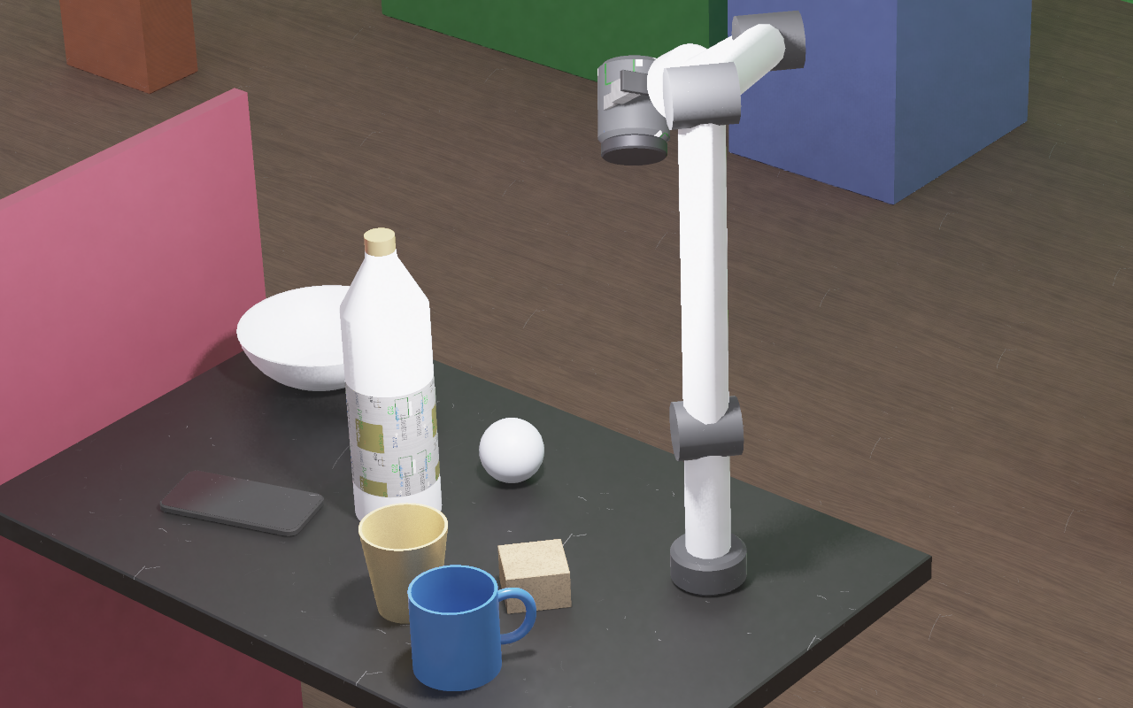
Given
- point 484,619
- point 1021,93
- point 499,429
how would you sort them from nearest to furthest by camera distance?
1. point 484,619
2. point 499,429
3. point 1021,93

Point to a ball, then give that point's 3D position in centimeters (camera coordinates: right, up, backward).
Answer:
(512, 450), at (-5.5, -9.8, -328.4)

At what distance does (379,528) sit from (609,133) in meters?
0.489

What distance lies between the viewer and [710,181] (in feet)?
9.601

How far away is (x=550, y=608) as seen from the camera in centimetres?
311.8

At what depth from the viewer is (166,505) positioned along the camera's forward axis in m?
3.295

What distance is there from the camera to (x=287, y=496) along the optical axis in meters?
3.301

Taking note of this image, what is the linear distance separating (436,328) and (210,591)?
5.818 feet

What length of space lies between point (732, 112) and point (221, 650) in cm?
124.9

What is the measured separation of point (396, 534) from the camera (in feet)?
10.279

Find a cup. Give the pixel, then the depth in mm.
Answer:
(401, 552), 3053 mm

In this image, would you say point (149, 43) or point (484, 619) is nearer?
point (484, 619)

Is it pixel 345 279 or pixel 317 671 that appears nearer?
pixel 317 671

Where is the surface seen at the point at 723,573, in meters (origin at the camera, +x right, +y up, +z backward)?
(0.151, -0.211, -3.117)

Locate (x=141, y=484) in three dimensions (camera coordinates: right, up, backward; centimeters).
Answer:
(-43.9, -13.5, -334.8)

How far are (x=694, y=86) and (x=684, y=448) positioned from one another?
0.369m

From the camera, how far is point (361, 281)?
3.146 meters

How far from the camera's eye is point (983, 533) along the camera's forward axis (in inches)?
171.69

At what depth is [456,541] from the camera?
323.2 centimetres
